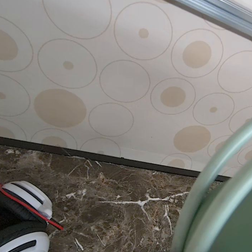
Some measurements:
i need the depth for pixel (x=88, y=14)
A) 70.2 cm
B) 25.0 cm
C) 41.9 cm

C

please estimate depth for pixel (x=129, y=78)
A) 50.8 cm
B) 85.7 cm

A

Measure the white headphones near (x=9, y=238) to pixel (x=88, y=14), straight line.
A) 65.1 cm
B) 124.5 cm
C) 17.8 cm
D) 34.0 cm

D

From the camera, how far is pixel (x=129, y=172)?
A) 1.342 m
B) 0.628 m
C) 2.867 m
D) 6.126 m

B

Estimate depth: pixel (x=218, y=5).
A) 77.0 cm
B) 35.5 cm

B

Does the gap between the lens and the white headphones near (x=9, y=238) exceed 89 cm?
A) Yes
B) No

B

